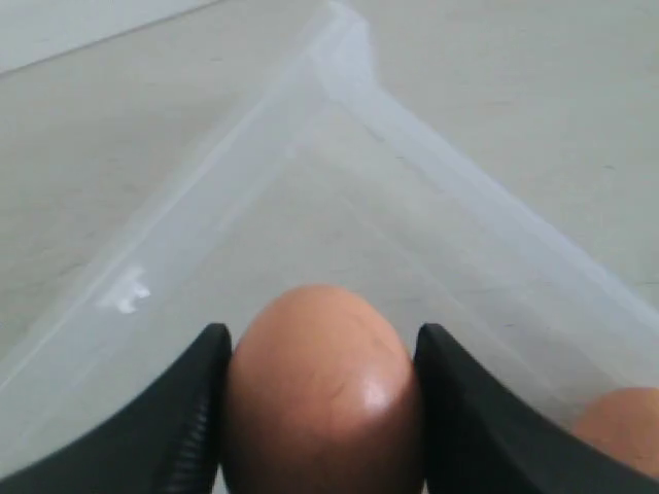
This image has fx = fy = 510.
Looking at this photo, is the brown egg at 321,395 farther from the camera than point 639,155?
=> no
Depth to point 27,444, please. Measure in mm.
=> Its depth is about 294 mm.
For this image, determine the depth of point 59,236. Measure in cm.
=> 31.0 cm or so.
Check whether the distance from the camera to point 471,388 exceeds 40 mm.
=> yes
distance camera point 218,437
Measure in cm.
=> Its depth is about 10.3 cm.
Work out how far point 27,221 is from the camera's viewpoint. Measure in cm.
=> It's about 31.7 cm away.
